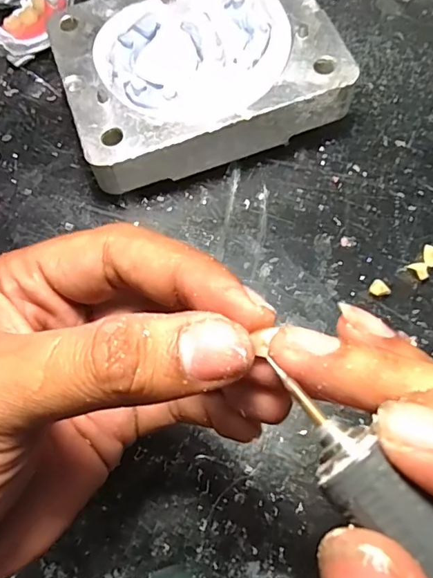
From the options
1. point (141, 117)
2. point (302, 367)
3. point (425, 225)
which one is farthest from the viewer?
point (425, 225)

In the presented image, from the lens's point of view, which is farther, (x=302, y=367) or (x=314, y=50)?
(x=314, y=50)

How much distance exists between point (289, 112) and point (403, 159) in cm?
7.8

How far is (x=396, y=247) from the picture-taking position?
0.855 ft

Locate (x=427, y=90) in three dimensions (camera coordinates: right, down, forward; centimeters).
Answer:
(12.3, -11.6, 29.9)

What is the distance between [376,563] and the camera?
0.072m

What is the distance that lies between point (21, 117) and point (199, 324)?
0.767 feet

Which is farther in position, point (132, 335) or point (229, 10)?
point (229, 10)

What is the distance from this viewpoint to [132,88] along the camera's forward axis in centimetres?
24.3

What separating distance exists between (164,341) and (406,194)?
0.209 metres

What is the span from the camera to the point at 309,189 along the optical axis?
0.272 meters

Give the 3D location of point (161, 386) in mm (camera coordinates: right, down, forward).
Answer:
(-12, 22, 107)

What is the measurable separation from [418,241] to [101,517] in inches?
8.10

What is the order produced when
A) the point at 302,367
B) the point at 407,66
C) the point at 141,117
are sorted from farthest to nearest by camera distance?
1. the point at 407,66
2. the point at 141,117
3. the point at 302,367

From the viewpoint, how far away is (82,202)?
0.875 feet

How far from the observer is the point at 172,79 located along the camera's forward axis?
25.1 centimetres

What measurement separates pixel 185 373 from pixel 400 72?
27.2 centimetres

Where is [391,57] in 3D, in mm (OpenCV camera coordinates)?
(106, -139, 307)

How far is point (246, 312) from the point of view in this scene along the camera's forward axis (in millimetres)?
111

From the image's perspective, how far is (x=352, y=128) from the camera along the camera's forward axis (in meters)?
0.288

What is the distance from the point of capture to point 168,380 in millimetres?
107

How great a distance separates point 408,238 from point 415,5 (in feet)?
0.539

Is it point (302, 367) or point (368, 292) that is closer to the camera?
point (302, 367)
